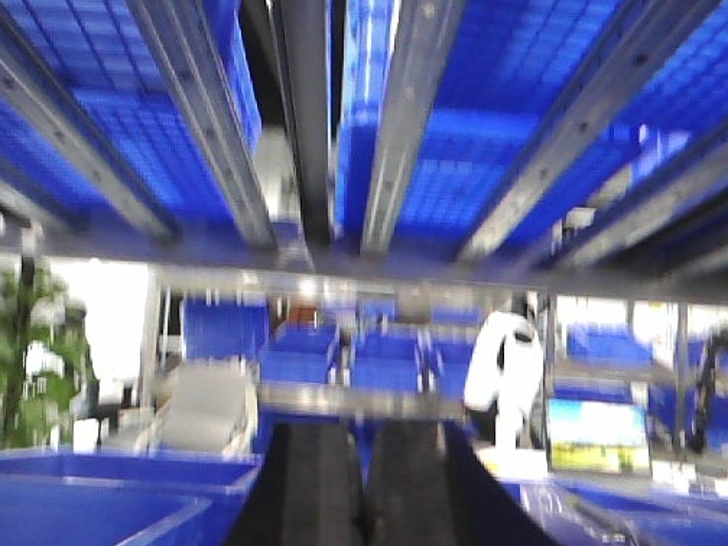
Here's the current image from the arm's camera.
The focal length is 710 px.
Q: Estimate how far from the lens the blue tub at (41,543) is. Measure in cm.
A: 63.8 centimetres.
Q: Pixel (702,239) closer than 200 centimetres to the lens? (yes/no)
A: Yes.
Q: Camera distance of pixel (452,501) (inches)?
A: 3.8 inches.
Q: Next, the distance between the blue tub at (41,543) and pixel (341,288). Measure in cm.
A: 67.6 centimetres.
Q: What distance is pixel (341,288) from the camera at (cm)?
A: 122.9 centimetres.
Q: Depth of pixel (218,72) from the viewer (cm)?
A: 57.8 centimetres.
